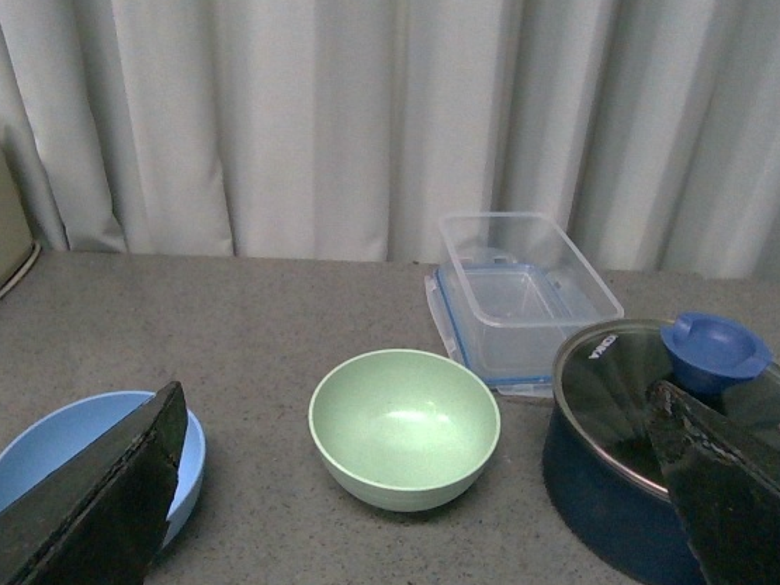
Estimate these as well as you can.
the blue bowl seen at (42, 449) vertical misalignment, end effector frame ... down by 23.2 centimetres
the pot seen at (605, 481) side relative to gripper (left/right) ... right
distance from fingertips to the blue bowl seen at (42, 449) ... 38.1 centimetres
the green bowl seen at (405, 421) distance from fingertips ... 36.7 centimetres
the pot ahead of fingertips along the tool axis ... 15.0 centimetres
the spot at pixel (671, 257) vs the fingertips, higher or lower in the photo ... higher
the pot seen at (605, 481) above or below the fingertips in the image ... below
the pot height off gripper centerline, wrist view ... down by 20.8 centimetres
